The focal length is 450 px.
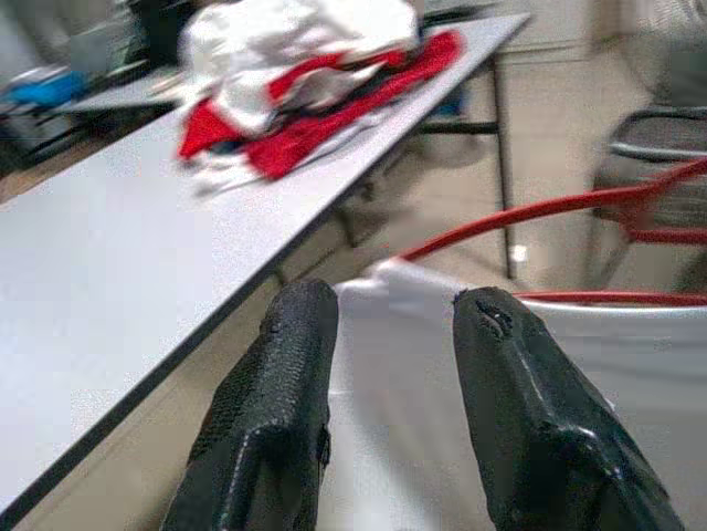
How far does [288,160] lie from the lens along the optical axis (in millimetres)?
591

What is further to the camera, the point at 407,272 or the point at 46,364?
the point at 46,364

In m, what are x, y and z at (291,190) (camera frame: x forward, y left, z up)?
(0.554, 0.082, 0.095)

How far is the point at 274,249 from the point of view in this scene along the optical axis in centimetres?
46.1

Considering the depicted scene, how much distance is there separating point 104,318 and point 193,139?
35.2 cm

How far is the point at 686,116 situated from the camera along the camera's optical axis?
101.3cm

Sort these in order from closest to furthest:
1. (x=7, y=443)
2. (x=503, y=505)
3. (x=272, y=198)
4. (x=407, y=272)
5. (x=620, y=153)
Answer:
(x=503, y=505)
(x=407, y=272)
(x=7, y=443)
(x=272, y=198)
(x=620, y=153)

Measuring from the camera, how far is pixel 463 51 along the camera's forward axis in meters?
0.845

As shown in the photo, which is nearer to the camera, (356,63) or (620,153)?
(356,63)

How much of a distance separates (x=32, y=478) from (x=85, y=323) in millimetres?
170

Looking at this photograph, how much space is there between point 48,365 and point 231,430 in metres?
0.447

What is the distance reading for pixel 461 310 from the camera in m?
0.093

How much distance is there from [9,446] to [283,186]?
1.228 ft

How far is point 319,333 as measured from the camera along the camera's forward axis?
0.074 metres

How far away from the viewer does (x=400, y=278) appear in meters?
0.233

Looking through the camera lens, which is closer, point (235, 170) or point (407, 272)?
point (407, 272)

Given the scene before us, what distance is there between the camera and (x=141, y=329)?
414 mm

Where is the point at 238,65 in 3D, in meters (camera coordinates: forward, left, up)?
(0.622, 0.167, 0.283)

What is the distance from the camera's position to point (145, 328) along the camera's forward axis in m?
0.414

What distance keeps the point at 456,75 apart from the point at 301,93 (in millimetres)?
273

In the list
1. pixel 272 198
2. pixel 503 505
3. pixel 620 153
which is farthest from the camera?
pixel 620 153

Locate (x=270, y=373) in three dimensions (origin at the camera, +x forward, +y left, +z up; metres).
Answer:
(0.064, 0.012, -0.015)

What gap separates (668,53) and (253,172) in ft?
3.182
